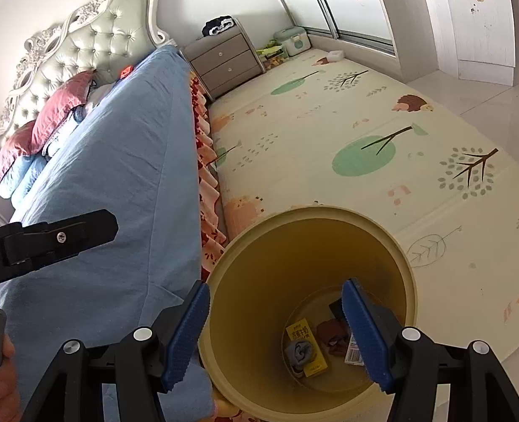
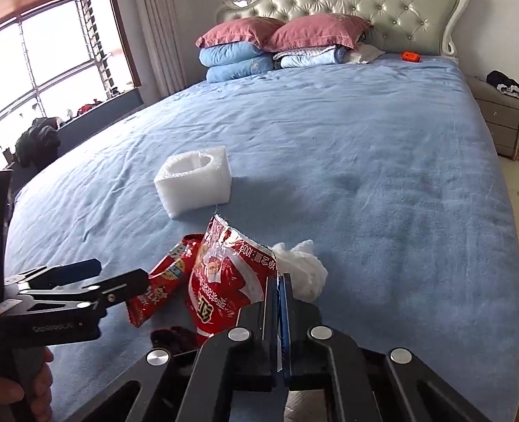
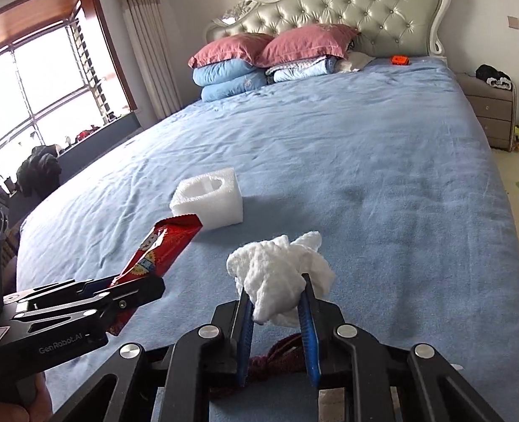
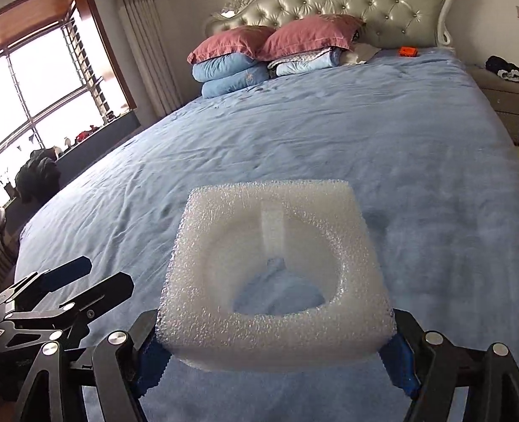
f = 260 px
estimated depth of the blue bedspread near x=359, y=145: 39.2 centimetres
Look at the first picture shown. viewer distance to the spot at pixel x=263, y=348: 43.0 centimetres
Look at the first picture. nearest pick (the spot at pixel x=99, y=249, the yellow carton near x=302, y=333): the spot at pixel x=99, y=249
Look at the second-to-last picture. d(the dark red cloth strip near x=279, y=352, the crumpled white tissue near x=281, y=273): 8.6 centimetres
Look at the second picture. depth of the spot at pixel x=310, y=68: 124.2 centimetres
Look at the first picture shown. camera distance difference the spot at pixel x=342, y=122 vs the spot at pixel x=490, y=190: 41.7 centimetres
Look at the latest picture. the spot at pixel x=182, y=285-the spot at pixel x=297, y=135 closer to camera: the spot at pixel x=182, y=285
